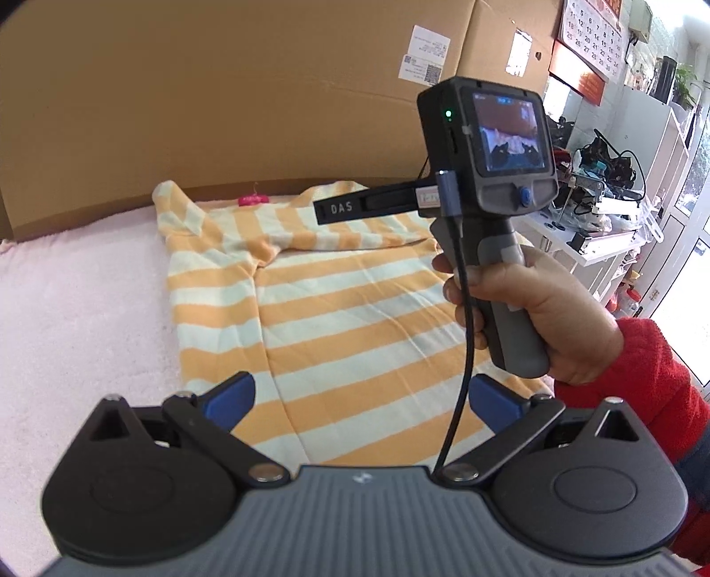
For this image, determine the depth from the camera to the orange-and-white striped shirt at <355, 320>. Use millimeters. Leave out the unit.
267

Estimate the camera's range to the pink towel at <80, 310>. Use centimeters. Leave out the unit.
21

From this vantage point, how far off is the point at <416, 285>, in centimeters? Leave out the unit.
32

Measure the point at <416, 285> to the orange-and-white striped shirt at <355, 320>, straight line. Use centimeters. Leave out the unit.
8

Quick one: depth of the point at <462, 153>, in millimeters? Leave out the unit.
145

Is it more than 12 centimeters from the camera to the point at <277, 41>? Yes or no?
yes

